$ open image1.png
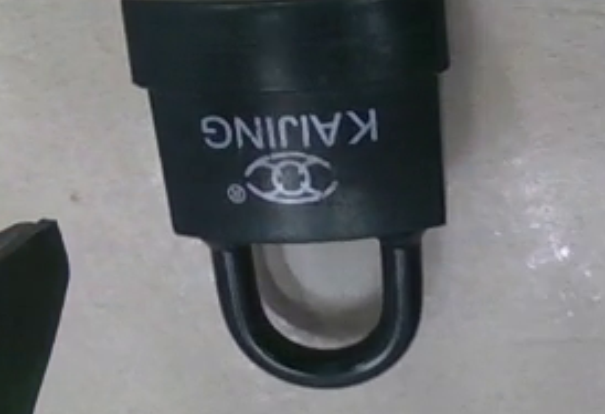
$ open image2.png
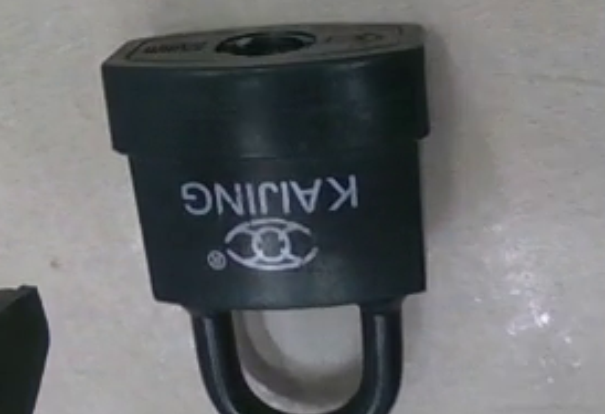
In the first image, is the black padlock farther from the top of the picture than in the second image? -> no
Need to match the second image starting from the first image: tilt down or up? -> up
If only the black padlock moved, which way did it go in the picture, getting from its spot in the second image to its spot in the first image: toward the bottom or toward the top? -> toward the top
